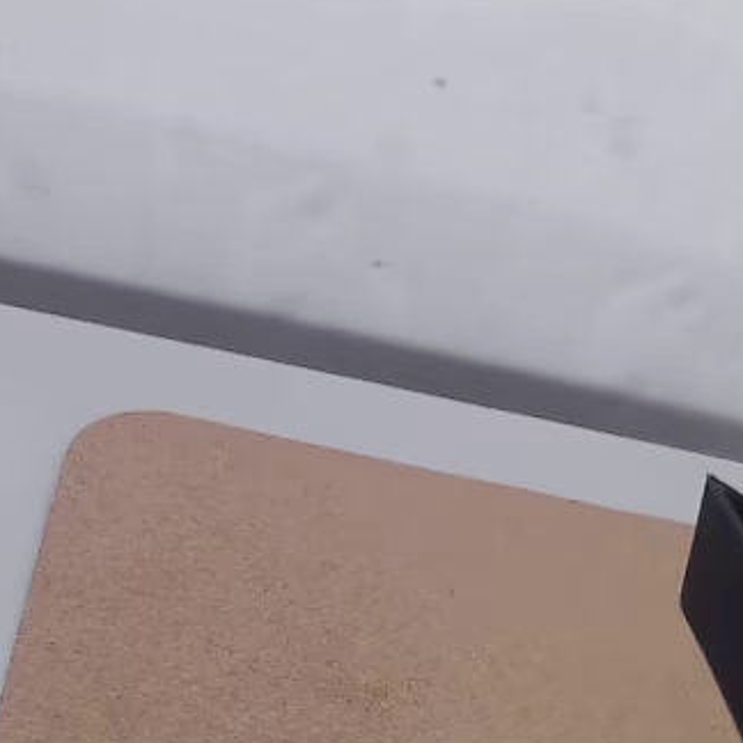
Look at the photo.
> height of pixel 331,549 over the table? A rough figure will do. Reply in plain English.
Its height is 0cm.
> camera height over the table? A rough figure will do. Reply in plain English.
The camera is at 39cm.
